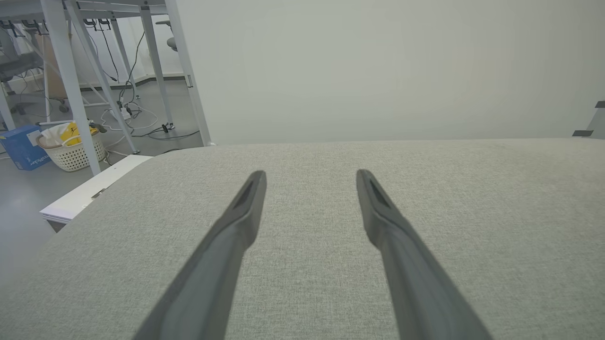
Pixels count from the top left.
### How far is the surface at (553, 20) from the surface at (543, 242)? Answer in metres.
0.62 m

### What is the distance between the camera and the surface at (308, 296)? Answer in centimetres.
20 cm

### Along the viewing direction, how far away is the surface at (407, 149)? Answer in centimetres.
43 cm

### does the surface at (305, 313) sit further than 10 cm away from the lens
yes

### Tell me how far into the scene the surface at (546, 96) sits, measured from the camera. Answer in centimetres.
61 cm

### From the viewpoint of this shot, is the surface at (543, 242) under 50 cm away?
yes

